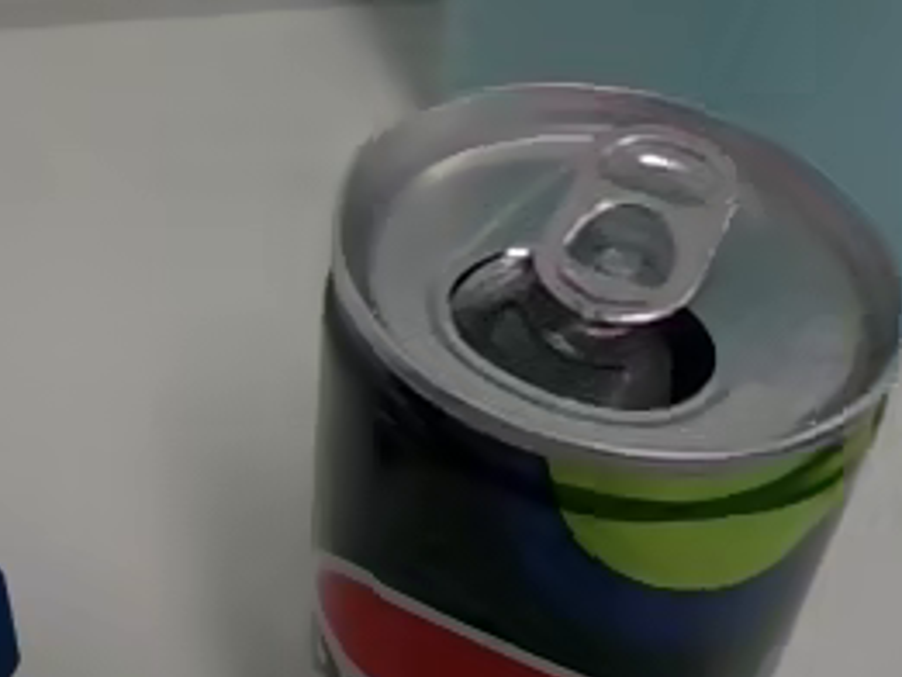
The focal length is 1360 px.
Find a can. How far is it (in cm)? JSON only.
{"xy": [582, 436], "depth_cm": 10.3}
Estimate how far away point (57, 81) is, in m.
0.315
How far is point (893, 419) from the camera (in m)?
0.262
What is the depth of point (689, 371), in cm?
11.7
